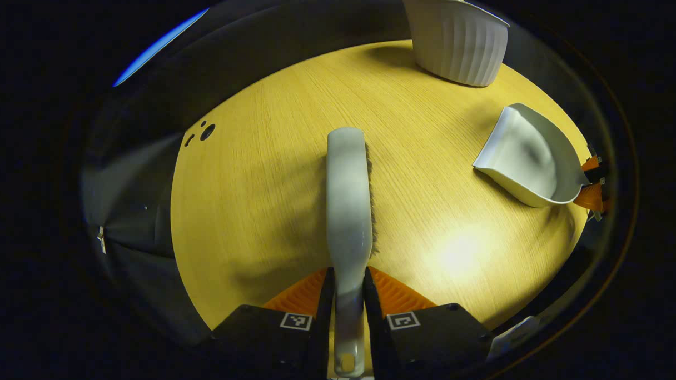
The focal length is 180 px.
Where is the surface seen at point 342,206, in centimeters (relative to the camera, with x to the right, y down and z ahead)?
(0.3, 1.4, 12.6)

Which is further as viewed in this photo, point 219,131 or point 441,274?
point 219,131

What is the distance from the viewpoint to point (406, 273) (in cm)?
14.8

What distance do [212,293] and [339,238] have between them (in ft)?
0.85

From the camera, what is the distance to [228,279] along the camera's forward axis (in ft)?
0.61

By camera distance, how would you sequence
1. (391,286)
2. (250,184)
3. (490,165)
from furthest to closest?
(250,184) → (490,165) → (391,286)

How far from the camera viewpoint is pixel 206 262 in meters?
0.20

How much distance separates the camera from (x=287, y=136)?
234 millimetres

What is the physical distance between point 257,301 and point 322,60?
523 millimetres

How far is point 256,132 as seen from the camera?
0.26m

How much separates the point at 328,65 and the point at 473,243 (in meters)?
0.42

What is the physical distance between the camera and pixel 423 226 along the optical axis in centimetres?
16.0

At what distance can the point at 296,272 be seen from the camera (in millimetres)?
172

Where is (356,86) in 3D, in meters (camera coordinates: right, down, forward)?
(0.029, -0.191, 0.242)

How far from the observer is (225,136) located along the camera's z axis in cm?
27.8

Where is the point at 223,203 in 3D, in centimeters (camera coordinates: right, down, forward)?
(-17.3, 2.3, 22.8)

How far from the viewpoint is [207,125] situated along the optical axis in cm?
32.6

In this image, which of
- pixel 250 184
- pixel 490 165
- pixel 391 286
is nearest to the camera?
pixel 391 286

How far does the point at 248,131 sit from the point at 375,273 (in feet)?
0.98

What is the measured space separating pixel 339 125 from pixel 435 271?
22.6 centimetres

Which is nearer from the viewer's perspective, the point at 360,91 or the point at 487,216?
the point at 487,216

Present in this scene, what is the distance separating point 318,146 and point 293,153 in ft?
0.11
